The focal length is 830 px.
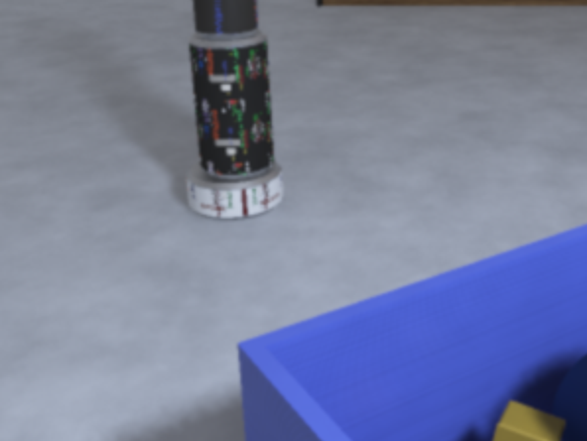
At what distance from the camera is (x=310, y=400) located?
1.014 feet

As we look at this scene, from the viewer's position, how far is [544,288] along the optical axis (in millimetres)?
413

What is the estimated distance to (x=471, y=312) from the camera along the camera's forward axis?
39.3 cm

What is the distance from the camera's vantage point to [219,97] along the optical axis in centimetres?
70.0

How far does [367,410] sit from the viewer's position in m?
0.38

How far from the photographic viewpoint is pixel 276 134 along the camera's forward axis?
94.3cm

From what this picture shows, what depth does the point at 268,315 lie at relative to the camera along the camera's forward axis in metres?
0.59
